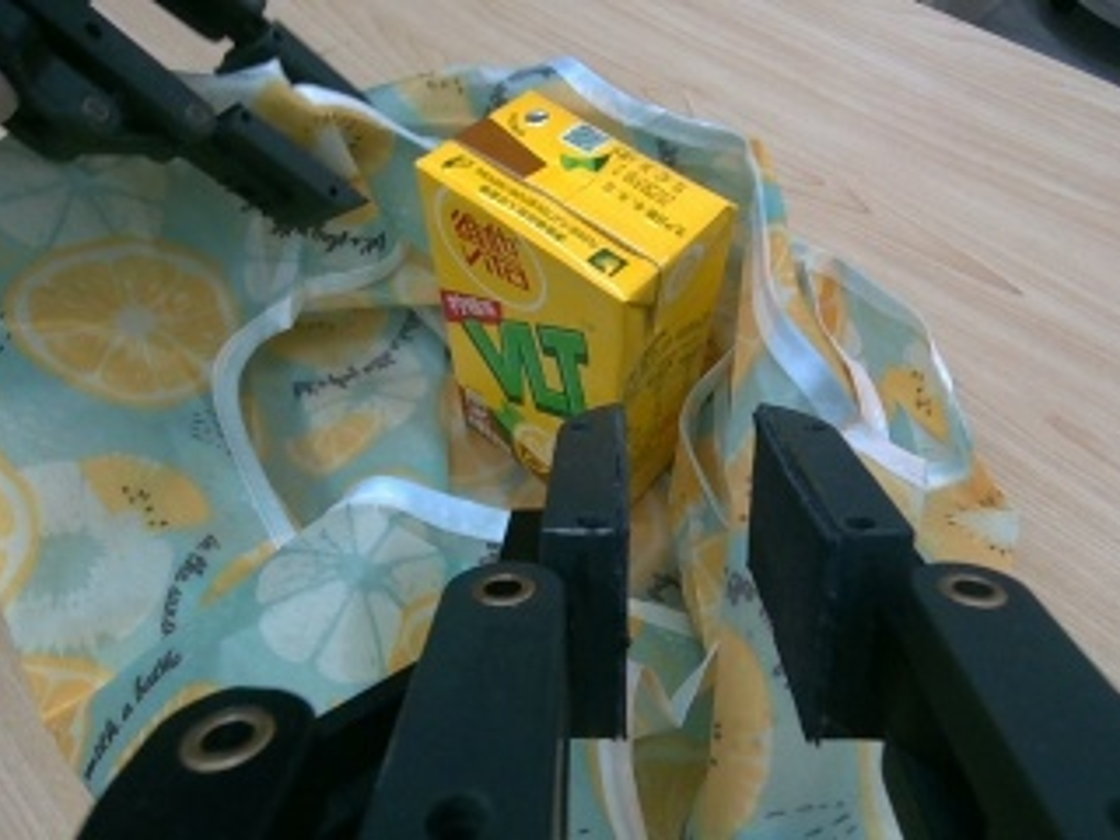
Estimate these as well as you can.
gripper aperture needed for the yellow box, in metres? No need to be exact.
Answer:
0.07 m
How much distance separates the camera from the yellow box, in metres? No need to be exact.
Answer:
0.16 m
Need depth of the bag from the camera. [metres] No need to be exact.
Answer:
0.22 m
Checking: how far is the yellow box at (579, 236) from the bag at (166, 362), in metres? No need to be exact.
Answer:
0.14 m
